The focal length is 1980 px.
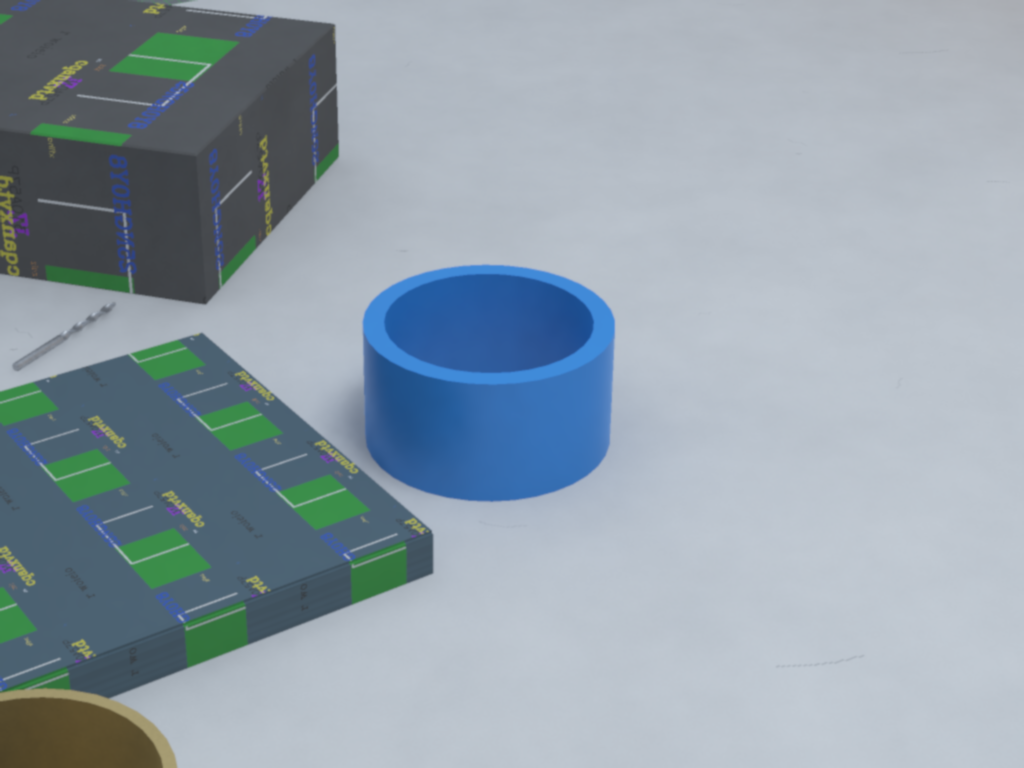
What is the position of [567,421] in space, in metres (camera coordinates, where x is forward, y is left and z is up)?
(0.695, -0.020, -0.013)

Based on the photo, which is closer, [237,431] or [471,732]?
[471,732]

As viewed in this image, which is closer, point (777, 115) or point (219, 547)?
point (219, 547)

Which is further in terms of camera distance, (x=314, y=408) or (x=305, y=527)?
(x=314, y=408)

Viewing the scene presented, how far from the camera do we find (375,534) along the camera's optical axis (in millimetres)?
651

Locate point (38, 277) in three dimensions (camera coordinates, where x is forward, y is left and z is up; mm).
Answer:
(842, 202, 45)

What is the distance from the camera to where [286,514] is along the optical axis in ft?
2.17

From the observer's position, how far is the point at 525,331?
75.8 centimetres

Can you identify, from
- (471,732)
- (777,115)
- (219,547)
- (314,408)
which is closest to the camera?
(471,732)

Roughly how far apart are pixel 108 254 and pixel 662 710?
13.63 inches

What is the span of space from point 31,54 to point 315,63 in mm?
127

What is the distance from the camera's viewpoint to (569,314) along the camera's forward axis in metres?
0.74

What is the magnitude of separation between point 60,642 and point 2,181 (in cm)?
28.7

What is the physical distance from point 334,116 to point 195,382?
0.808ft

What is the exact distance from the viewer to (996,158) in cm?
97.2

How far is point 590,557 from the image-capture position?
0.67 m

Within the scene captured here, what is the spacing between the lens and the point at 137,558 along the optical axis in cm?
63.7

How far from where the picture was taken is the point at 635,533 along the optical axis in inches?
26.94

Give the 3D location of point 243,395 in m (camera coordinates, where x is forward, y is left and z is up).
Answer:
(0.728, 0.099, -0.004)

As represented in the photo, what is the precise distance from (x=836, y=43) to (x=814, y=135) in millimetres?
137

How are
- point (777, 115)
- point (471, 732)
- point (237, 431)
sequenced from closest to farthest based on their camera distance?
point (471, 732)
point (237, 431)
point (777, 115)

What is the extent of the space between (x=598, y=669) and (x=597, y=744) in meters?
0.04

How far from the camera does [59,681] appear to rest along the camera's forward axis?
58.8 cm
